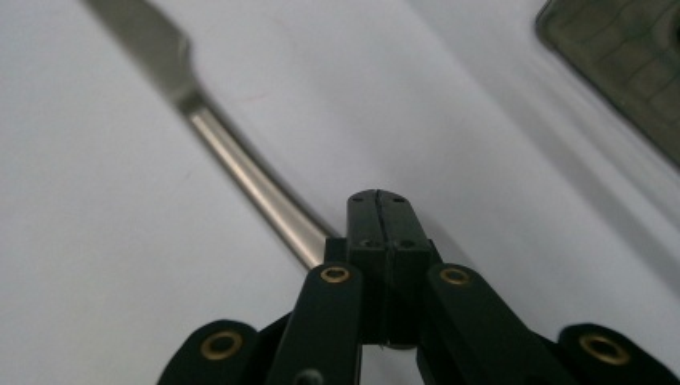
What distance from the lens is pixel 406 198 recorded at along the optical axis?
117mm

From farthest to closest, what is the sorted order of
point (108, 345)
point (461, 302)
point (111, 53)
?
point (111, 53) > point (108, 345) > point (461, 302)

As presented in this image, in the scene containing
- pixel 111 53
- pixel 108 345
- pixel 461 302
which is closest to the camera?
pixel 461 302

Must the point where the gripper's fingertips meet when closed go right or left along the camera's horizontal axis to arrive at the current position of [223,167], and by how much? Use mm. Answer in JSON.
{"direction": "left", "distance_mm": 50}

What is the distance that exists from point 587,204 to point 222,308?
0.125 metres

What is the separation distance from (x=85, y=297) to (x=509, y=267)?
0.139m

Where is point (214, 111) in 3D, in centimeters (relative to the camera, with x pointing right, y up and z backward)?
(-4.6, 3.0, -12.8)

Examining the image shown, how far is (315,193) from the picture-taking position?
0.393 ft

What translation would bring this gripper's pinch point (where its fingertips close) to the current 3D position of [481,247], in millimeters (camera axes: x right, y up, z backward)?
(37, -11, -1)

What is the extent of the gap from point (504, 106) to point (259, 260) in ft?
0.334

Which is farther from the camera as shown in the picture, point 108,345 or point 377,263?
point 108,345

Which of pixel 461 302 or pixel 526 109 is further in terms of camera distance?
pixel 526 109

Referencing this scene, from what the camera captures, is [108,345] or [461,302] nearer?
[461,302]

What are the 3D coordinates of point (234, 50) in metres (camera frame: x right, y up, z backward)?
(-0.041, 0.055, -0.135)

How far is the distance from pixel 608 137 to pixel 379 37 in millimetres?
90

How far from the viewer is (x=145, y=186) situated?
0.403 ft

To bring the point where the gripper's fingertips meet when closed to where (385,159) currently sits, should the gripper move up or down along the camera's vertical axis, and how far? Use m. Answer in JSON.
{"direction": "up", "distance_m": 0.018}

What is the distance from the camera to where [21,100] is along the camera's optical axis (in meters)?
0.134

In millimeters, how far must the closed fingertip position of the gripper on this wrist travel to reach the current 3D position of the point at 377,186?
12

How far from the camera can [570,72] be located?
0.419 feet

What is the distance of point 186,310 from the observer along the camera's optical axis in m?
0.112

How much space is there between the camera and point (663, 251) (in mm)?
111

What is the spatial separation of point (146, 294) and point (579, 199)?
147 mm

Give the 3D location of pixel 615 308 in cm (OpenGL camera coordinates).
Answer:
(8.5, -3.6, -10.7)

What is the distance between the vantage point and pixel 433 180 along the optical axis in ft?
0.390

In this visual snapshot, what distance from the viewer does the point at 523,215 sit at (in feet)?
0.378
